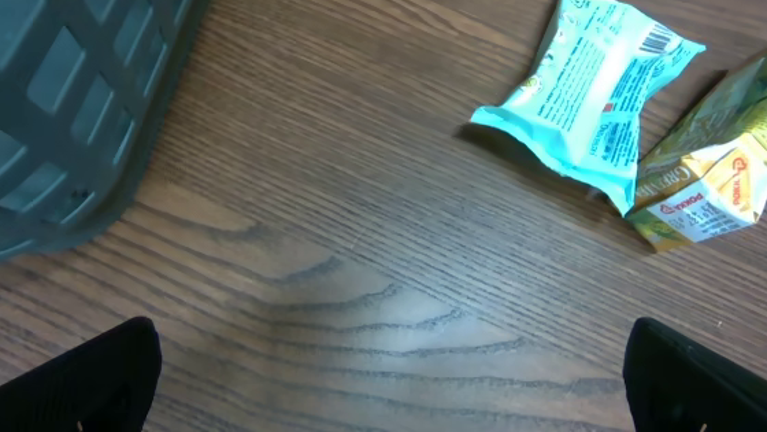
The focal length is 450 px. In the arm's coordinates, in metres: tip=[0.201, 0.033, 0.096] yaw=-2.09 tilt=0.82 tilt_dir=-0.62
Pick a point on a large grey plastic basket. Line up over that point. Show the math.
Large grey plastic basket: at (74, 11)
Where the gripper would land: (355, 348)
Offset right in the picture ≈ -0.086 m
Offset up in the picture ≈ 0.084 m
Picture right, in the arm's axes = (cos(yaw), sin(yaw)) = (cos(-2.09), sin(-2.09)) = (-0.496, -0.868)
Picture up, in the arm's axes = (-sin(yaw), cos(yaw)) = (0.868, -0.496)
Move = offset right · picture right + offset up · picture up = -0.086 · (-0.496, -0.868) + 0.084 · (0.868, -0.496) = (0.116, 0.033) m
New position = tip + move = (0.201, 0.033) + (0.116, 0.033) = (0.317, 0.066) m
Distance to move = √(0.116² + 0.033²) = 0.121 m
Already lined up (within 0.02 m)? 0.121 ≥ 0.02, so no
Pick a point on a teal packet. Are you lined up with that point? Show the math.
Teal packet: at (612, 55)
Where the gripper would land: (355, 348)
Offset right in the picture ≈ 0.128 m
Offset up in the picture ≈ 0.145 m
Picture right, in the arm's axes = (cos(yaw), sin(yaw)) = (cos(-2.09), sin(-2.09)) = (-0.496, -0.868)
Picture up, in the arm's axes = (-sin(yaw), cos(yaw)) = (0.868, -0.496)
Move = offset right · picture right + offset up · picture up = 0.128 · (-0.496, -0.868) + 0.145 · (0.868, -0.496) = (0.062, -0.183) m
New position = tip + move = (0.201, 0.033) + (0.062, -0.183) = (0.263, -0.150) m
Distance to move = √(0.062² + (-0.183)²) = 0.193 m
Lined up (within 0.02 m)? 0.193 ≥ 0.02, so no
